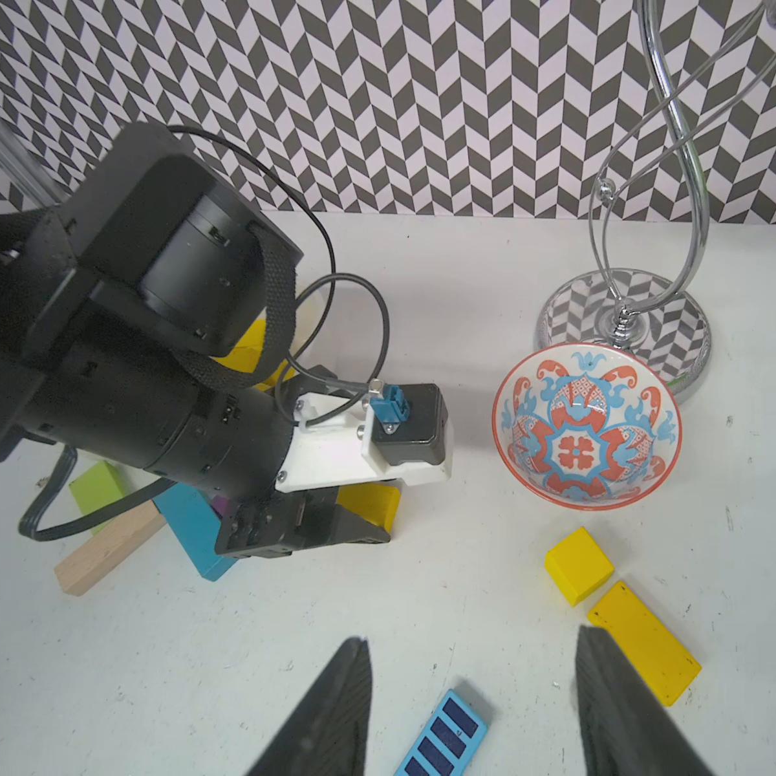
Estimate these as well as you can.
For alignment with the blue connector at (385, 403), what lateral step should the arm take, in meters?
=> 0.033 meters to the left
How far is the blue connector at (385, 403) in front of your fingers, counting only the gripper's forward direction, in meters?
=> 0.127 meters
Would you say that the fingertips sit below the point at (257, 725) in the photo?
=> no
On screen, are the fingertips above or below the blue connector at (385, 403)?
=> below
